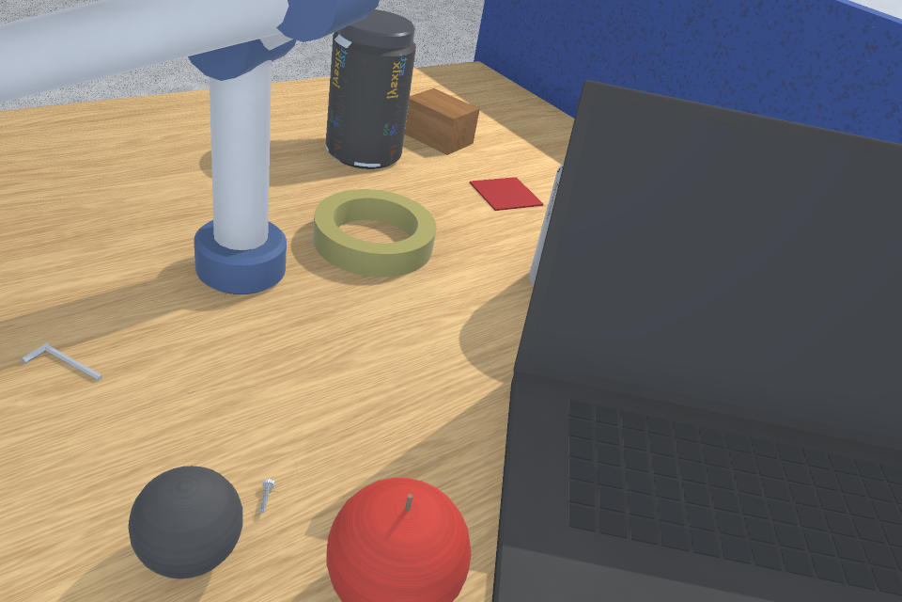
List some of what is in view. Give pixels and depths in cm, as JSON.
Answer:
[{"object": "tile", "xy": [505, 194], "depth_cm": 80.1}, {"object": "jar", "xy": [370, 90], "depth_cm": 74.2}]

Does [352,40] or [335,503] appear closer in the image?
[335,503]

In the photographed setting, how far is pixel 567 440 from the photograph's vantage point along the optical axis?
511mm

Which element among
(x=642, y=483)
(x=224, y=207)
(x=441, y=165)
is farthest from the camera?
(x=441, y=165)

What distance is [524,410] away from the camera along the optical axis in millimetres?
528

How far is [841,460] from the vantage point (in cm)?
53.8

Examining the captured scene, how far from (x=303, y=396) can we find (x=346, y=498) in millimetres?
91

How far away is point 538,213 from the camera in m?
0.78

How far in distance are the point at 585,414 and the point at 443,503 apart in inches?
7.00

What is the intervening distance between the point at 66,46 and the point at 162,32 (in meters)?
0.06

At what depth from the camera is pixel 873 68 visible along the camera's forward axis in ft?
2.30

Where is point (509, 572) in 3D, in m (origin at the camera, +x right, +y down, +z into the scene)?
(0.033, 0.152, 0.422)

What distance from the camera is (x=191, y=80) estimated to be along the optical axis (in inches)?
103.21

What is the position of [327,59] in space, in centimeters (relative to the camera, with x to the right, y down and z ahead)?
(-48.9, -95.3, 298.7)

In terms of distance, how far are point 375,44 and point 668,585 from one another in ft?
1.75

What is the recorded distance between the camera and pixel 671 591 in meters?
0.43

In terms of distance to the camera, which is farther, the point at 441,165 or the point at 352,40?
the point at 441,165

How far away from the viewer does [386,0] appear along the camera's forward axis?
375.9cm
